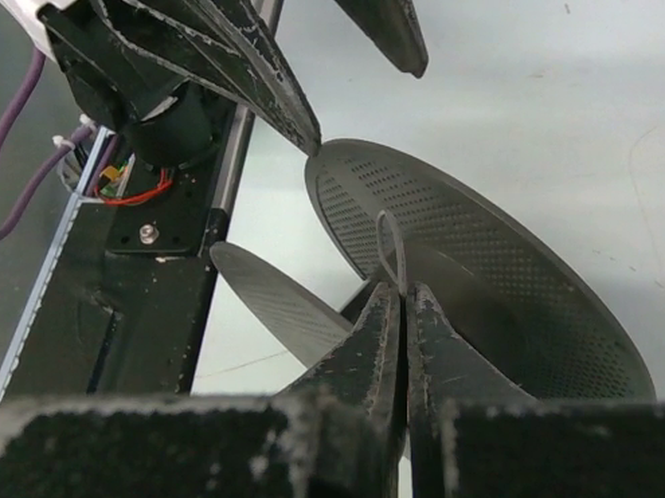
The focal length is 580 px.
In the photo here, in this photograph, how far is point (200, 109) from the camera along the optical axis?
0.460 m

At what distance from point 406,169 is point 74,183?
14.79 inches

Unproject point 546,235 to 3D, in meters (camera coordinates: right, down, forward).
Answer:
(0.153, -0.010, 0.397)

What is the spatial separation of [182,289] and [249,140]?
143 millimetres

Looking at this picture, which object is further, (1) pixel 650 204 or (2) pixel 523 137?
(2) pixel 523 137

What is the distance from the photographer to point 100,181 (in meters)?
0.480

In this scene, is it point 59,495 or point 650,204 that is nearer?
point 59,495

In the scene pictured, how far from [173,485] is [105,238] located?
1.515ft

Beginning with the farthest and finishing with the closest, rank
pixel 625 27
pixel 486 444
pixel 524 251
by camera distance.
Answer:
pixel 625 27 > pixel 524 251 > pixel 486 444

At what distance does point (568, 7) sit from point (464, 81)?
0.134 metres

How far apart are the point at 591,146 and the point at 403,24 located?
29.5 centimetres

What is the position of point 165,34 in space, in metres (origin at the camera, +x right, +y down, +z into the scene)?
(-0.055, -0.072, 0.198)

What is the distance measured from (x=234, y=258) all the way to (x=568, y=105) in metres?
0.344

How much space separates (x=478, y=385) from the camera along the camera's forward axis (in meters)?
0.080

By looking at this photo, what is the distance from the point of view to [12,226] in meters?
0.470

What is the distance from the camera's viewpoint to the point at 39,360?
0.424 m

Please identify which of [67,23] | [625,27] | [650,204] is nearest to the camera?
[67,23]

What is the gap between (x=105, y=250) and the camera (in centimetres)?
45.7

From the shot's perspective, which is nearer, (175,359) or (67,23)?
(67,23)

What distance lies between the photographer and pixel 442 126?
1.514ft

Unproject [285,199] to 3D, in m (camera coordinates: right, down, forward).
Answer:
(-0.035, -0.039, 0.456)

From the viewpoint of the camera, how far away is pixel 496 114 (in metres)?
0.457

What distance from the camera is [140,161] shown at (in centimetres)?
48.6
